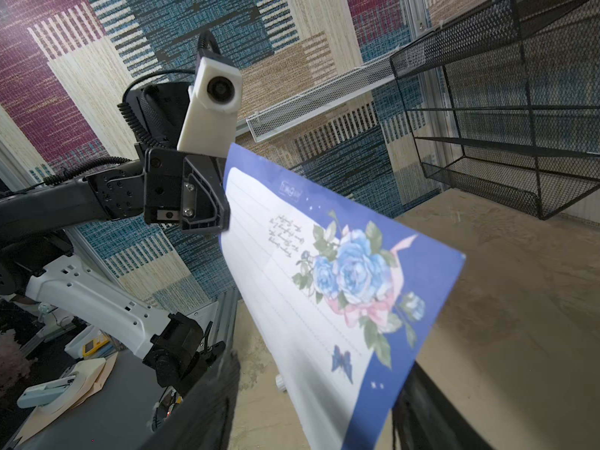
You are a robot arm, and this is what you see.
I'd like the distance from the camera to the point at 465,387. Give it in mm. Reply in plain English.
It's 312 millimeters away.

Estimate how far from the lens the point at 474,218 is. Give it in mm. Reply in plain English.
I'd say 569 millimeters.

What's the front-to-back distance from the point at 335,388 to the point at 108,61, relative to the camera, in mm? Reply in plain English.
Something like 495 millimeters.

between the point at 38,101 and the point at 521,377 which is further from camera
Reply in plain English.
I'd go with the point at 38,101.

